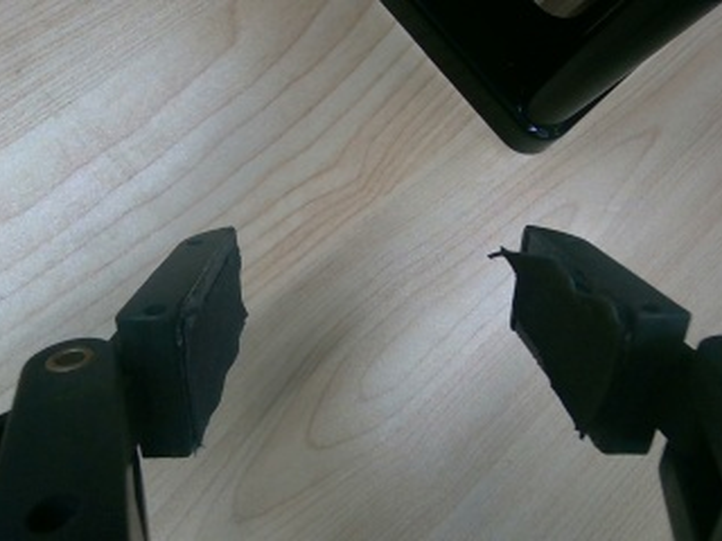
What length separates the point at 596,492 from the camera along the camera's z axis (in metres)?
0.17

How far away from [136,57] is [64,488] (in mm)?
147

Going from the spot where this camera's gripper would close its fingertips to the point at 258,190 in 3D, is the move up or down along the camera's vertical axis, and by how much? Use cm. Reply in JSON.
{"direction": "up", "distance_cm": 2.2}

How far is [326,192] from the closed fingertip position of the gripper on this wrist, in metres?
0.06

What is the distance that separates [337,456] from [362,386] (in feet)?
0.07

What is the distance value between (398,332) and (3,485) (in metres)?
0.12

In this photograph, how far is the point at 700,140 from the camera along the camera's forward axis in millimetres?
196

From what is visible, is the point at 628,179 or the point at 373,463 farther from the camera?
the point at 628,179

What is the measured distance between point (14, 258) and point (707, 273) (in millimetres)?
239

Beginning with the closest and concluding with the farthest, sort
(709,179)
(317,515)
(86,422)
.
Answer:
1. (86,422)
2. (317,515)
3. (709,179)

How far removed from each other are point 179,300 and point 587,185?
0.16 metres

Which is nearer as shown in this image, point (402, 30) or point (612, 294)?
point (612, 294)

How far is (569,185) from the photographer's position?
182 mm

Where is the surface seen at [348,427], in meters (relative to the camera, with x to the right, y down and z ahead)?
(-0.004, 0.049, 0.154)

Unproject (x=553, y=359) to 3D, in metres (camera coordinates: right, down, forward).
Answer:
(0.037, 0.017, 0.094)

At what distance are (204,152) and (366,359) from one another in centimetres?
8.5

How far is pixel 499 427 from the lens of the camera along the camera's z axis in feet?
0.54

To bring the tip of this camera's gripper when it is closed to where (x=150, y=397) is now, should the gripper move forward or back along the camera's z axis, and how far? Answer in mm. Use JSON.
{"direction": "back", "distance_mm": 33}

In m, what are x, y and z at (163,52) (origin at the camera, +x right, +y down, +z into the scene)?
(-0.065, -0.072, 0.159)

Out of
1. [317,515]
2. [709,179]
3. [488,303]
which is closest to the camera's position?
[317,515]

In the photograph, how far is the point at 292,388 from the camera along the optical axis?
0.500 ft

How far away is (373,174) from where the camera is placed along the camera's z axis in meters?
0.17

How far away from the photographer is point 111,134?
152 mm

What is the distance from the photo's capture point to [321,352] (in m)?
0.16

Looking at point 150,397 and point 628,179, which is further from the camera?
point 628,179

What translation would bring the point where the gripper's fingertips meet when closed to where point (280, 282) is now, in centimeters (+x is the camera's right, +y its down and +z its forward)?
(-2.7, 0.9, 4.9)

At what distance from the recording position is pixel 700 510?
0.07 m
